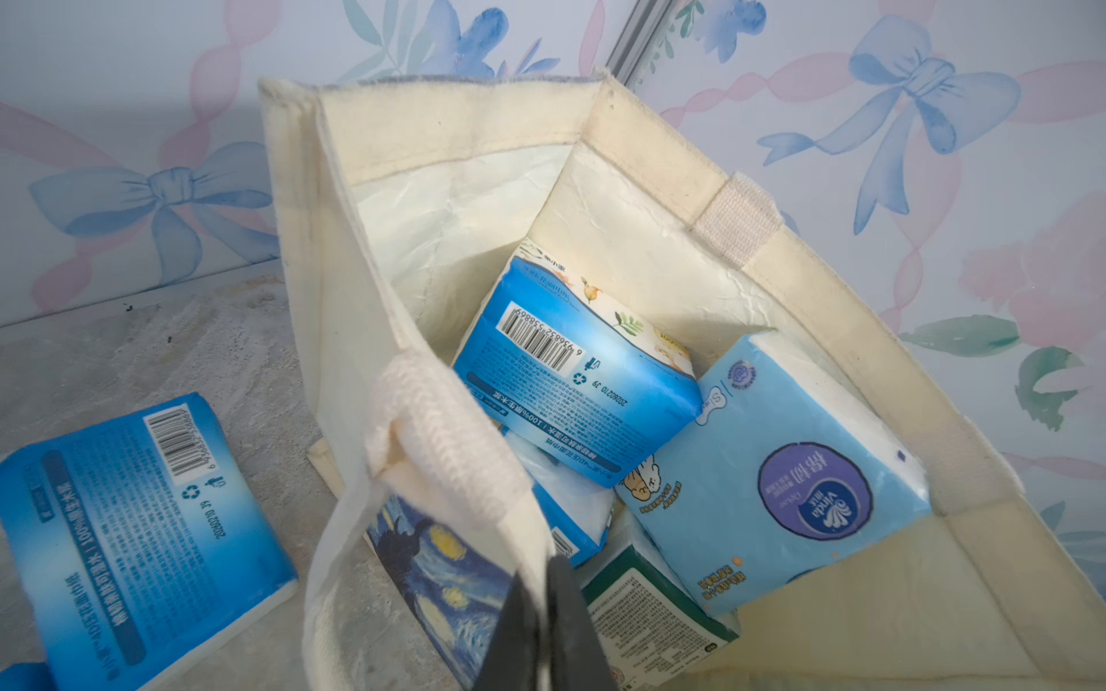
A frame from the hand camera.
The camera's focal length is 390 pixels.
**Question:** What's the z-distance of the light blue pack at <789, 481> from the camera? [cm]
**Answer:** roughly 19.6 cm

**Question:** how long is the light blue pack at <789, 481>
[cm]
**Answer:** roughly 13.9 cm

